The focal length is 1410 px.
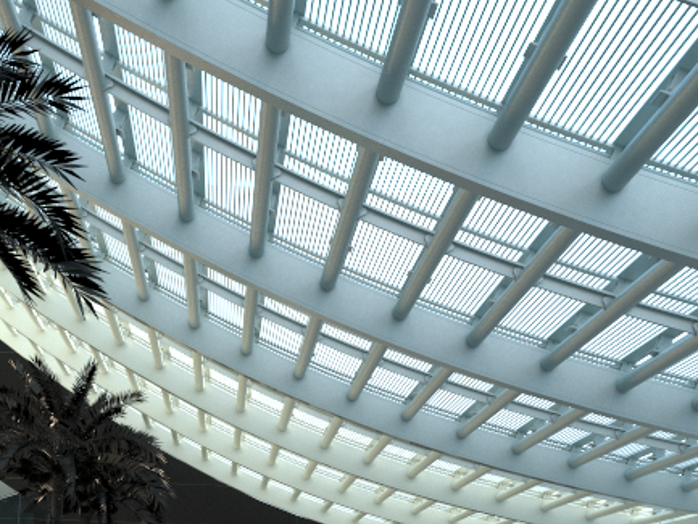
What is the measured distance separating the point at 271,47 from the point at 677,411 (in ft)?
27.2

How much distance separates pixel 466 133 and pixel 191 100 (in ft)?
13.4

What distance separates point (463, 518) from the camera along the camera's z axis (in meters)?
33.7

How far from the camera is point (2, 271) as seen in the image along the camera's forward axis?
2972cm

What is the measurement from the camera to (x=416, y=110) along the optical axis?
11.8 metres

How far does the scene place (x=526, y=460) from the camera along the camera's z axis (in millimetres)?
23550

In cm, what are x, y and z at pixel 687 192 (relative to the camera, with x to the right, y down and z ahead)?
(266, -49, 1188)

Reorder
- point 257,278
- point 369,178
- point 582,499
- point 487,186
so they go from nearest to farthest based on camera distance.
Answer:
point 487,186
point 369,178
point 257,278
point 582,499

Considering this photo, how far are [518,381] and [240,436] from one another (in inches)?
643

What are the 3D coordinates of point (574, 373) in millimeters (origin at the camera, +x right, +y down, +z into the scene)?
(2762, 1362, 17718)

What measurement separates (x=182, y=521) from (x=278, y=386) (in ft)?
62.0

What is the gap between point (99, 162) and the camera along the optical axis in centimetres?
1784

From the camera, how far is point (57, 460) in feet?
96.5

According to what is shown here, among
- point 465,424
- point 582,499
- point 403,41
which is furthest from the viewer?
point 582,499

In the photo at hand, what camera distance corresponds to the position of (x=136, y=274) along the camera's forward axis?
868 inches

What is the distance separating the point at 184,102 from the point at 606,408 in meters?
6.76

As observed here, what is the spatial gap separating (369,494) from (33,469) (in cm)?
905

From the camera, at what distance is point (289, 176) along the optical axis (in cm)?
1494

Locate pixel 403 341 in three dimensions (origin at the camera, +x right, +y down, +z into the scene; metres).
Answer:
(0.67, 0.96, 17.62)

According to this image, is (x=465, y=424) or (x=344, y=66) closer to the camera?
(x=344, y=66)

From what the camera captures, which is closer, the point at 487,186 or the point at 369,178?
the point at 487,186

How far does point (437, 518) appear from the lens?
35306 mm

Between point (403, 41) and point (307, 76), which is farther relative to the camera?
point (307, 76)
